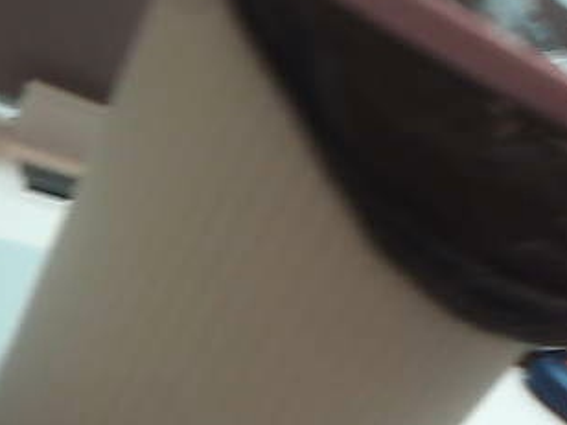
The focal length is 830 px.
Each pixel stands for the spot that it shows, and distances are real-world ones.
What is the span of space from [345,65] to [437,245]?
0.206 feet

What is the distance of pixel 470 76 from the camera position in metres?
0.232

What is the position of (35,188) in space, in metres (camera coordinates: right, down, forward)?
(-0.192, -0.018, 0.654)

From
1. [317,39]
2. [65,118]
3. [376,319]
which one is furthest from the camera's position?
[65,118]

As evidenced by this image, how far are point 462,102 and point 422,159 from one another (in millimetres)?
21

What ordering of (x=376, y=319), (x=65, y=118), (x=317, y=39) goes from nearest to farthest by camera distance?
(x=317, y=39) < (x=376, y=319) < (x=65, y=118)

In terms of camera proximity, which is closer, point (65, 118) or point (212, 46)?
point (212, 46)

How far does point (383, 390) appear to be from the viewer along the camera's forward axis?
0.295 metres

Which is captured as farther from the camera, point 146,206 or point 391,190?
point 146,206

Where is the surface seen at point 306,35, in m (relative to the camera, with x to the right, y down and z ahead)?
(0.007, -0.051, 0.244)

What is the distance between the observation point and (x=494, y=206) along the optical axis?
25.1 cm

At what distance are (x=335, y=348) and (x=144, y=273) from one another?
0.237ft

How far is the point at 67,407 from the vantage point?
0.320 meters

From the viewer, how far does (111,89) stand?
764 mm

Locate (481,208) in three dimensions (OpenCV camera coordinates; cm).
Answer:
(6.0, -0.1, 25.1)

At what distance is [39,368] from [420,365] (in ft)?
0.497

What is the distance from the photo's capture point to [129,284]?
29.9cm

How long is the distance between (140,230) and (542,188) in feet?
0.448

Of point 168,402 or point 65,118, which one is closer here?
point 168,402

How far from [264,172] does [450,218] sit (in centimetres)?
6.1

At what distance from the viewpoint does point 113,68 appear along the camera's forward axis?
29.71 inches

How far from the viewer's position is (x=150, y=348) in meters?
0.296

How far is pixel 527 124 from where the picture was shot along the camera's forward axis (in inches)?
9.23
